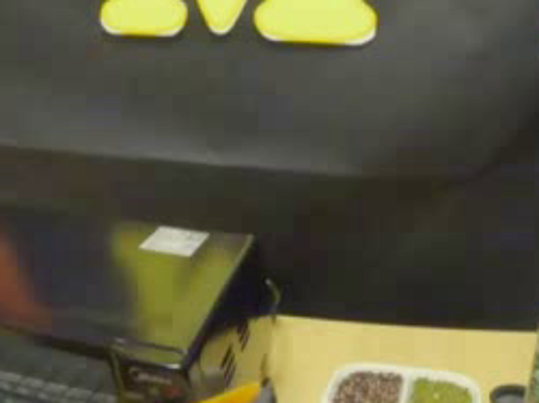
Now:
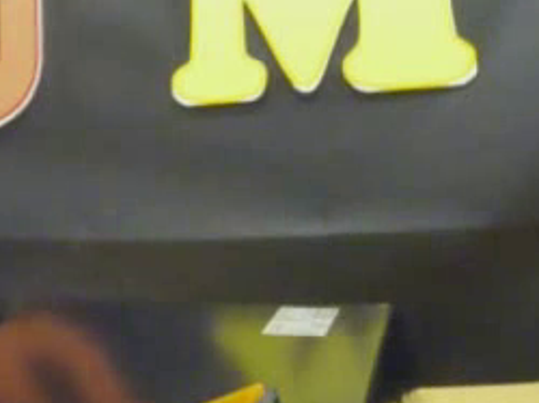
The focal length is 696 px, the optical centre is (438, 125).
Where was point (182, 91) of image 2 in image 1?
[109, 20]
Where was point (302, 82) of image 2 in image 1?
[217, 25]
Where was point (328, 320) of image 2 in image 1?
[197, 242]
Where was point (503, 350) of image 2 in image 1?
[361, 291]
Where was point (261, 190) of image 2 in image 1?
[165, 121]
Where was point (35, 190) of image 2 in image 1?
out of view
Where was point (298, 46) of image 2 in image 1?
out of view
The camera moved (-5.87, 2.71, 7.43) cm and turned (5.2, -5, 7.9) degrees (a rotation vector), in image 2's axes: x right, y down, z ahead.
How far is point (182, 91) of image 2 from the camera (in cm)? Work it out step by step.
Same point in image 1: (109, 20)
Lens distortion: too large to triangulate
Depth by eye ~ 76.1 cm
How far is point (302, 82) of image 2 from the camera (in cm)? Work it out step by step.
Same point in image 1: (217, 25)
Lens distortion: too large to triangulate
Depth by eye ~ 75.6 cm
